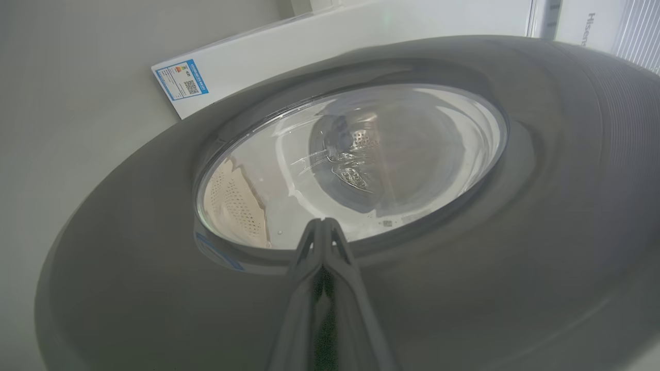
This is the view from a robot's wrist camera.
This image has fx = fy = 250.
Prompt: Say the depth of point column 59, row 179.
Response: Approx. 39.7cm.

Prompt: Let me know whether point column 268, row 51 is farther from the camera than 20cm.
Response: Yes.

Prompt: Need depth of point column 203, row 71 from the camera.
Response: Approx. 45.9cm.

